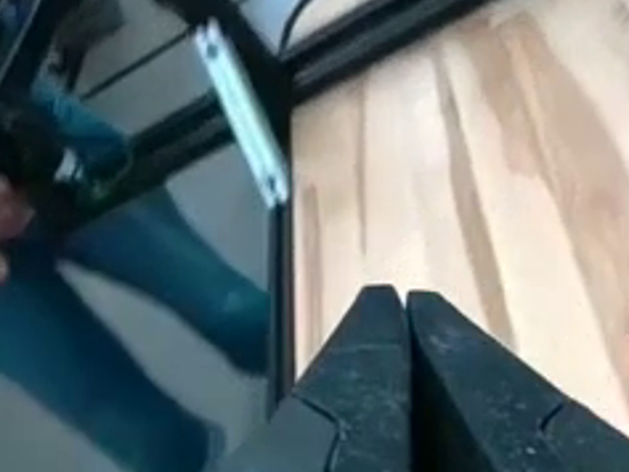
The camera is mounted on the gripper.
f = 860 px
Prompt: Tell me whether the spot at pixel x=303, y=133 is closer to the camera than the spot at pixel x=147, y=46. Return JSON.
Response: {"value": true}

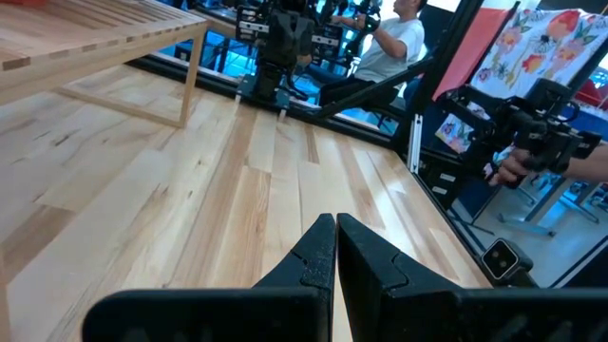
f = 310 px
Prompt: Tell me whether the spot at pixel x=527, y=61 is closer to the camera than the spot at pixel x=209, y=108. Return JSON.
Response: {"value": false}

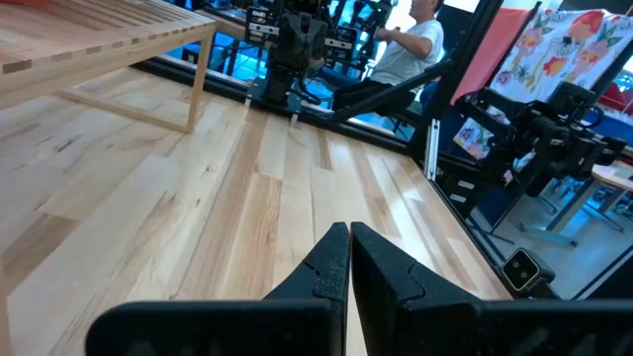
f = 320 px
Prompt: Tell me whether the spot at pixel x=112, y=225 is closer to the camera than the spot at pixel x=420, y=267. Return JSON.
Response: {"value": false}

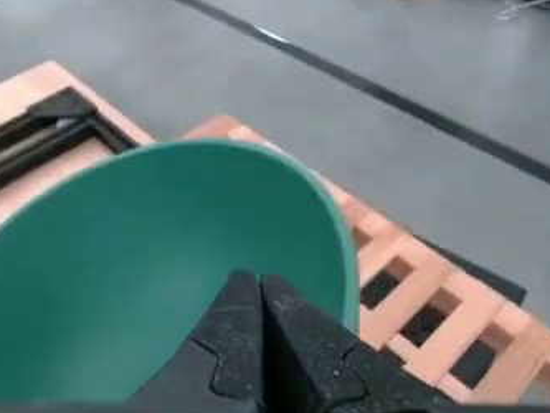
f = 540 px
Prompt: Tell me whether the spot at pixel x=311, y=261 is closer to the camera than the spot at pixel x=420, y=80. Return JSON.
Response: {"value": true}

